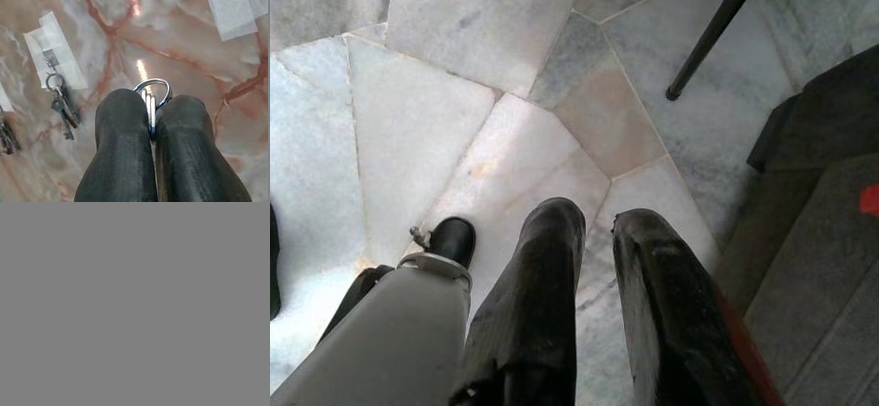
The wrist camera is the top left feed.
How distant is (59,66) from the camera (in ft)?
1.50

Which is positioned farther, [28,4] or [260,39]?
[28,4]

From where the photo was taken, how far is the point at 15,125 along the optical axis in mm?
600

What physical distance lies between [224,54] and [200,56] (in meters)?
0.03

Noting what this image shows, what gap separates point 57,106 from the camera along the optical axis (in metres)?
0.47

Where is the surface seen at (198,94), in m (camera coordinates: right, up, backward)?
(0.070, 0.008, -0.337)

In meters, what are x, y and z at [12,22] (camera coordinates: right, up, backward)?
(-0.194, 0.125, -0.486)

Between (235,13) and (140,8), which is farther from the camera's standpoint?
(140,8)

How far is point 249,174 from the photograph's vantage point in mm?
339

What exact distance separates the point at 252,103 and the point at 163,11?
0.13 metres

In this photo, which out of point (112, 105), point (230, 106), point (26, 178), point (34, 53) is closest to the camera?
point (112, 105)

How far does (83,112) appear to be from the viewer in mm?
462

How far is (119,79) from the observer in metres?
0.40

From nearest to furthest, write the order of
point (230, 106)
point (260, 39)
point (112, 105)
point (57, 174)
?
1. point (112, 105)
2. point (260, 39)
3. point (230, 106)
4. point (57, 174)

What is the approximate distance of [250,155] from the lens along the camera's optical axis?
0.33 metres

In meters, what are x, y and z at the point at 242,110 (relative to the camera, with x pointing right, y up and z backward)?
(0.110, -0.010, -0.316)

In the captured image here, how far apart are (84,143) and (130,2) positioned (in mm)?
241

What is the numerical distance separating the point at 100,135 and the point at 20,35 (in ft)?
1.48

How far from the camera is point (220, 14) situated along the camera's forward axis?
11.45 inches

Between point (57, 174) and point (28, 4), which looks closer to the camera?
point (28, 4)

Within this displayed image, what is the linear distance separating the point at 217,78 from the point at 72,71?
21.7 centimetres

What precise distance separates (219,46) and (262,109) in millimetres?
74

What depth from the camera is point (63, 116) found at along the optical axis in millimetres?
468
